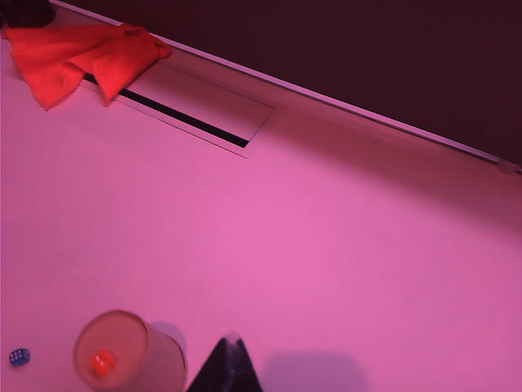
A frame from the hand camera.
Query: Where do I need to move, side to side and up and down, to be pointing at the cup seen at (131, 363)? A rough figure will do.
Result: Left: 9 cm, then down: 15 cm.
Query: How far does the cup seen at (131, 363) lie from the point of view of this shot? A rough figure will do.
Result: 26 cm.
